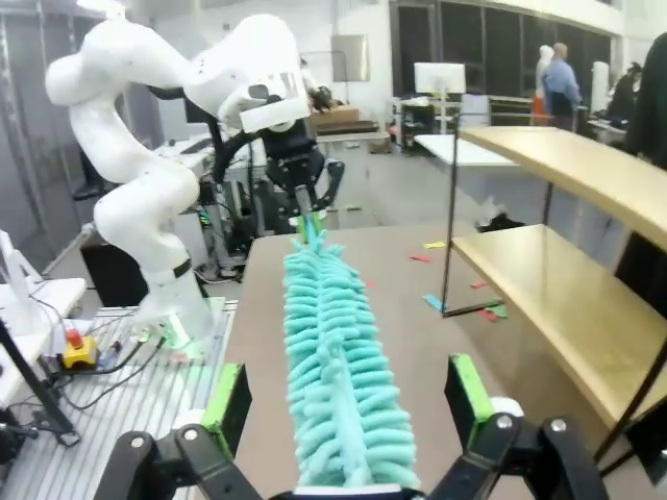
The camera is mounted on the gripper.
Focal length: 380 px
- How far from the camera would you say the spot at (561, 72) is? A rough figure will do.
- 134 inches
- What is the distance between the camera and the spot at (595, 279)? A rough figure will do.
- 18 inches
- How far off is the spot at (491, 85) from whoever took this picture? A rough figure will do.
- 253 inches
